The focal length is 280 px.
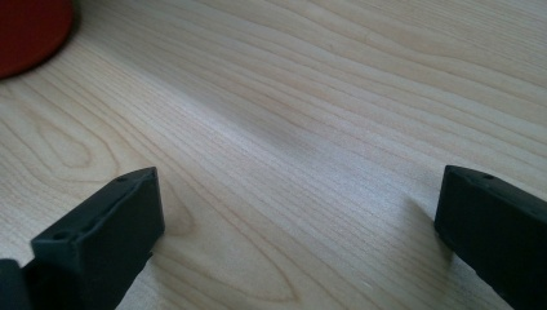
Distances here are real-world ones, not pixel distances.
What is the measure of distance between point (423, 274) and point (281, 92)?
0.088 m

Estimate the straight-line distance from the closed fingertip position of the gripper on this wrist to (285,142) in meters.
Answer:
0.012

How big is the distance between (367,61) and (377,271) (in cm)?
9.4

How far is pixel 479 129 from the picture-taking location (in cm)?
11.7

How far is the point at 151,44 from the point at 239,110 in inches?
2.40

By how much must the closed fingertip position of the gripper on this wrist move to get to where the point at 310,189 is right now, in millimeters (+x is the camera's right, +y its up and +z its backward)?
(5, -6, 8)

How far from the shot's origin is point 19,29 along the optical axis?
118 millimetres

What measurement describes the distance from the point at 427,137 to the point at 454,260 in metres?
0.048

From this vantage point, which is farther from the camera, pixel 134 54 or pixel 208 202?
pixel 134 54

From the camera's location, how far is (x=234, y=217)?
0.326 ft

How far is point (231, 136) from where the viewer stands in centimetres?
11.5

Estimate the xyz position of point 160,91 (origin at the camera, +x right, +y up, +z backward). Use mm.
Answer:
(-50, 28, -125)

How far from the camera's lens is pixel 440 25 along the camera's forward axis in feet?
0.481

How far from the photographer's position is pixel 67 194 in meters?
0.103

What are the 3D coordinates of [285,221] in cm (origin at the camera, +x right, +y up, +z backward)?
(0.4, -2.4, -9.9)

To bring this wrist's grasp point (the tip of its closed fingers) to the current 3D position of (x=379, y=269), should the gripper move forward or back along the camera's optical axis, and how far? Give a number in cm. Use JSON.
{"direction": "back", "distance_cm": 2.0}

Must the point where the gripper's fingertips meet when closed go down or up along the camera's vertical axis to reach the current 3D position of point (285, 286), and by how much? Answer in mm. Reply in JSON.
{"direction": "down", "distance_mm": 36}

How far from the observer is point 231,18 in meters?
0.148

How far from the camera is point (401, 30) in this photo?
145 millimetres

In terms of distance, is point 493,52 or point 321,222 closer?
point 321,222

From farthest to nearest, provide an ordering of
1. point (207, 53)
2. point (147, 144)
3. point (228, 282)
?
1. point (207, 53)
2. point (147, 144)
3. point (228, 282)

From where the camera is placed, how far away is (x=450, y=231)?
7.8 centimetres

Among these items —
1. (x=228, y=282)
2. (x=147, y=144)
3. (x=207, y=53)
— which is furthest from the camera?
(x=207, y=53)

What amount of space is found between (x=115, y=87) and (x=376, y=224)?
0.124 m

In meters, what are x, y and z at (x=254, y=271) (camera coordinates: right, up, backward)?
(-0.006, -0.038, -0.092)

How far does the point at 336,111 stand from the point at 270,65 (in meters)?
0.039
